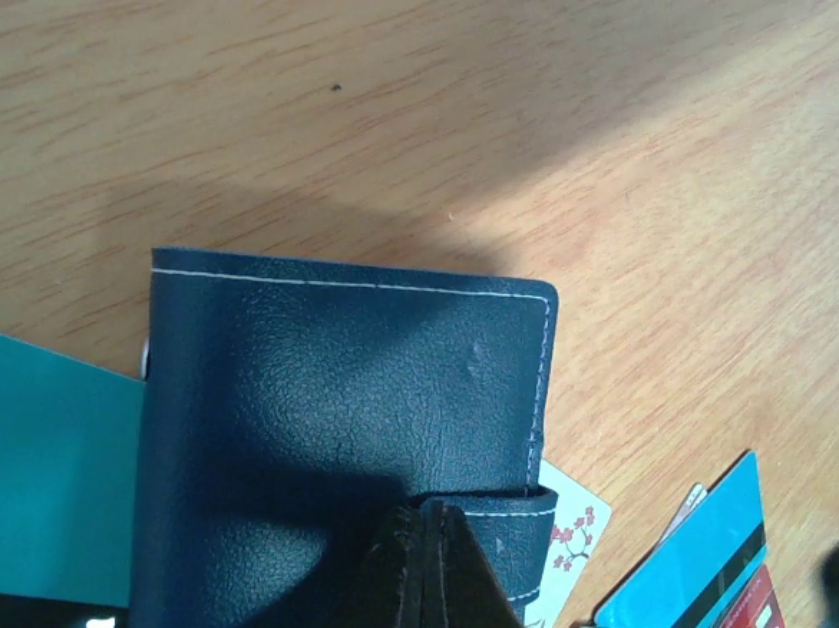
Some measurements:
* **gripper tip distance to the blue card located at (680,588) (centimeters):** 13.3
* **lateral move to align with the pale VIP card located at (582,515) (centimeters; positive means right):** 4.3
* **remaining stroke from the jaw tips to the pale VIP card located at (582,515) (centimeters):** 4.5
